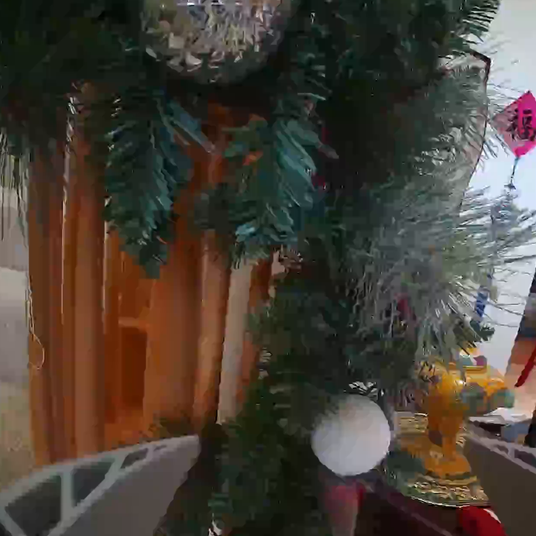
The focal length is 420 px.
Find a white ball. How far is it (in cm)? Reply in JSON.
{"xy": [350, 435], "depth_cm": 33.8}
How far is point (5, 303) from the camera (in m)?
0.813
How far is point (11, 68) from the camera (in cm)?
15.3
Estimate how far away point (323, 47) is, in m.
0.231
